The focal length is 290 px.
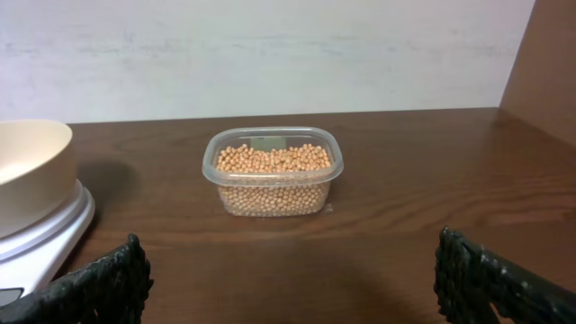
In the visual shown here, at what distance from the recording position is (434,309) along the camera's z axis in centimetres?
25.1

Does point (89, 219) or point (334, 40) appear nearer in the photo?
point (89, 219)

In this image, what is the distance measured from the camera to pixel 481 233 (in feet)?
1.073

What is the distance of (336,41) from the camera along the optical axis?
0.554 meters

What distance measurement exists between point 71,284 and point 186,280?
0.231 metres

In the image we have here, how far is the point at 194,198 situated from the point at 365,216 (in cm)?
21.9

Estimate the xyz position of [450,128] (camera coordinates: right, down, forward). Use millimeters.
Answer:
(323, -63, 568)

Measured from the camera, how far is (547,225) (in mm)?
338

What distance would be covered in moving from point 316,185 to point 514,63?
589mm

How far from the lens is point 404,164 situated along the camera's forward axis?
17.91 inches

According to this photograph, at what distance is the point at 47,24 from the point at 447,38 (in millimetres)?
726

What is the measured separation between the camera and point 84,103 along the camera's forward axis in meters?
0.558

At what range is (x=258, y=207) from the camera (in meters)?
0.334

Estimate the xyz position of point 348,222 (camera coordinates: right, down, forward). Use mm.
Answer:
(75, 73, 344)

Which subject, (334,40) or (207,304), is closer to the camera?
(207,304)

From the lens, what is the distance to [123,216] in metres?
0.356

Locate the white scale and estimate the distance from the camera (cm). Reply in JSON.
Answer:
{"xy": [41, 236], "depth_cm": 28.2}

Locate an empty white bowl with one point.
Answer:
(27,171)

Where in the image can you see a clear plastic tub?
(272, 176)

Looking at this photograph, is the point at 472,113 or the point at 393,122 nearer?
the point at 393,122
